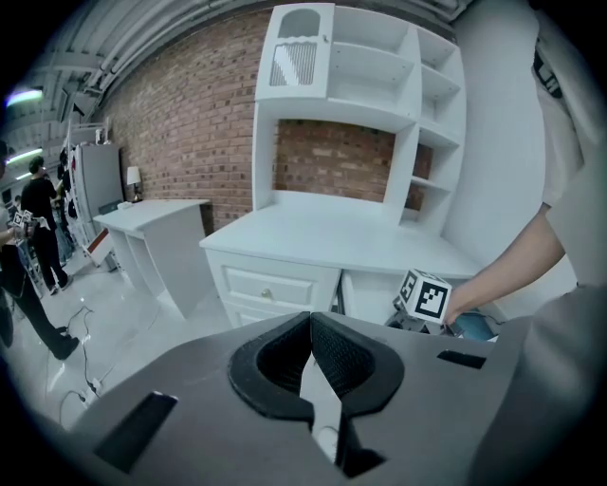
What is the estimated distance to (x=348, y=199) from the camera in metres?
0.84

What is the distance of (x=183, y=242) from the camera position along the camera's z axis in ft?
2.60

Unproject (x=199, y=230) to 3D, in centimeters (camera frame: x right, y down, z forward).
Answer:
(-82.5, -9.0, 94.1)

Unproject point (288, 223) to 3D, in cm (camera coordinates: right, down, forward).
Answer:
(-7.5, -7.2, 54.9)

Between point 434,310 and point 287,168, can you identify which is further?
point 287,168

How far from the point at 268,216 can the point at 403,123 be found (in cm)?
77.7

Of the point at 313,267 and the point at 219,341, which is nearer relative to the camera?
the point at 219,341

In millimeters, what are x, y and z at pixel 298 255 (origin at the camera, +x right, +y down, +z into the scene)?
(-24, 33, 346)

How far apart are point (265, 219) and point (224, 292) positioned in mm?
318

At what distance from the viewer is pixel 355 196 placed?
35.41 inches

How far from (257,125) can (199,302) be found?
1.34 m

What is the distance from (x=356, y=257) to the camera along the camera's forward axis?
1.180 ft

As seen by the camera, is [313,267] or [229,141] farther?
[229,141]

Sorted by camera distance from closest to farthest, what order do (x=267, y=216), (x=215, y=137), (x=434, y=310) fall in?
(x=434, y=310)
(x=267, y=216)
(x=215, y=137)

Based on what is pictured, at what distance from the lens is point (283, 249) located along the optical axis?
0.37 m

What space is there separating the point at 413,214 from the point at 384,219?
272mm

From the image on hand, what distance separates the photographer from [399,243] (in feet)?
1.56

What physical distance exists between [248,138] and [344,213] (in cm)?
79.3

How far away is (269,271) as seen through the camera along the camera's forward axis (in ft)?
1.22

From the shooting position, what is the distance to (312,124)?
28.60 inches

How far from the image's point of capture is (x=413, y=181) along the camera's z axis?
0.60 meters

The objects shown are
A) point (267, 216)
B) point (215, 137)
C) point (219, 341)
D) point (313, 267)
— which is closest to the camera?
point (219, 341)

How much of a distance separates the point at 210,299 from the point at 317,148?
1440 millimetres
